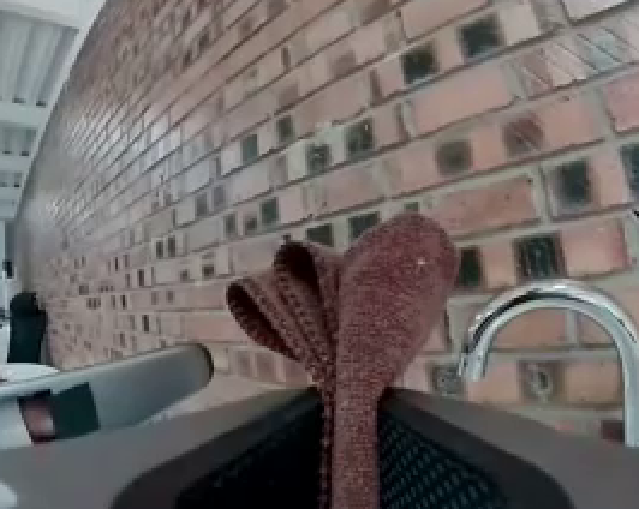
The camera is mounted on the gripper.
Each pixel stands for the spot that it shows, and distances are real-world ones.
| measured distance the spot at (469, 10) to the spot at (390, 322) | 0.39 m |
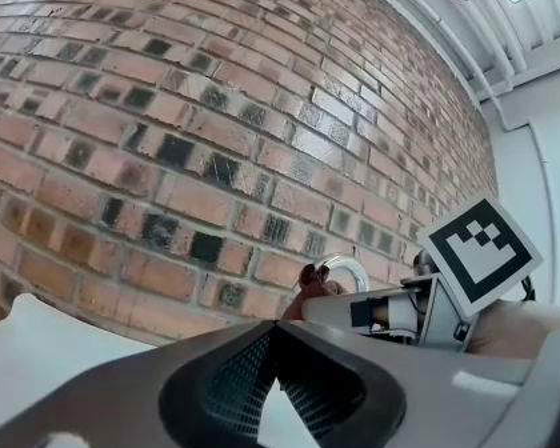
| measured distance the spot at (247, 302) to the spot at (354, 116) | 0.46 m |
